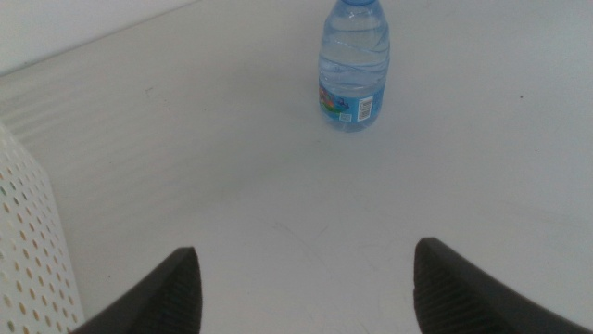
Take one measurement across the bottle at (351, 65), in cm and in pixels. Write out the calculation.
Actual size ~ 6.1 cm
Edge pixels: (318, 65), (388, 65)
Apparent size = 388 - 318 = 70 px
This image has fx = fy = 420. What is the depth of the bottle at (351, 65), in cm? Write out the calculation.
Depth = focal length * actual size / apparent size = 420 * 6.1 / 70 = 36.6 cm
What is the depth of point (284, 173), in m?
0.417
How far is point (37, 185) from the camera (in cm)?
37.7
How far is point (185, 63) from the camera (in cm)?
51.9
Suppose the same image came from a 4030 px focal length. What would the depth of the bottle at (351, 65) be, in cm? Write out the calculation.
Depth = focal length * actual size / apparent size = 4030 * 6.1 / 70 = 351.2 cm
